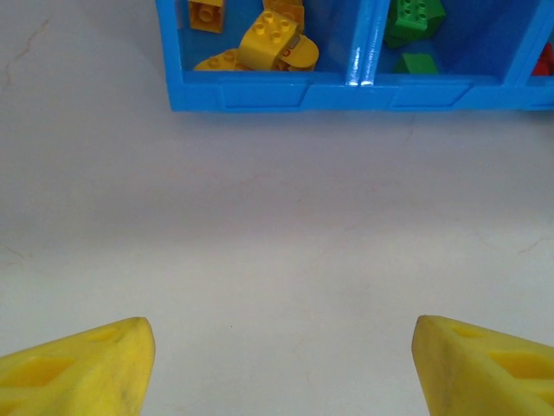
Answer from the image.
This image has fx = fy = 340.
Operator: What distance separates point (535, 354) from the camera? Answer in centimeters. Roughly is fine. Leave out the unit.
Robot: 7
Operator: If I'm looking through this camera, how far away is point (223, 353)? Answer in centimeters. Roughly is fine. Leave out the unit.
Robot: 24
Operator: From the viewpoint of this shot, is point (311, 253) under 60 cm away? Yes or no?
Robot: yes
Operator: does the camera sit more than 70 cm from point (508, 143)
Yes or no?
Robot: no
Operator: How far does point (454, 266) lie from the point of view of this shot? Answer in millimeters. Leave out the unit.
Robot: 292
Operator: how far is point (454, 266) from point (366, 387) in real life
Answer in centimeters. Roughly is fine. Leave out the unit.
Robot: 13
